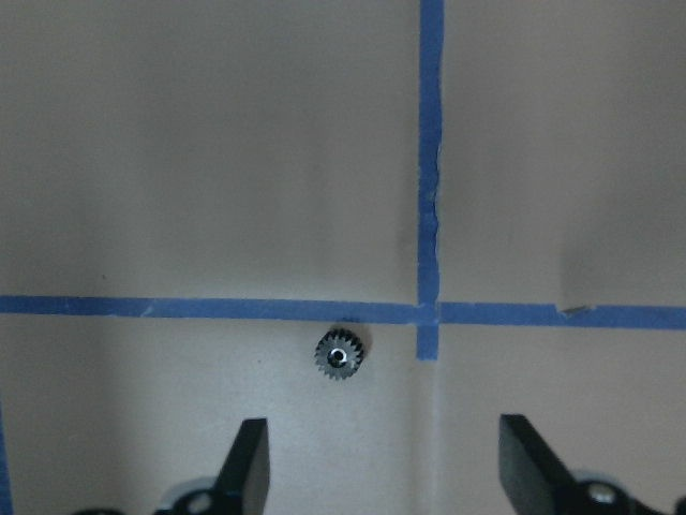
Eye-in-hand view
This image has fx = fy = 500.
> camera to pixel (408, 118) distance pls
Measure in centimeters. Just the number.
21.5
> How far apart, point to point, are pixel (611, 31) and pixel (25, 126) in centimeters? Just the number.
27.3
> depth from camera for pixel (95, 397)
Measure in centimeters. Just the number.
26.5
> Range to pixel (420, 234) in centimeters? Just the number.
22.1
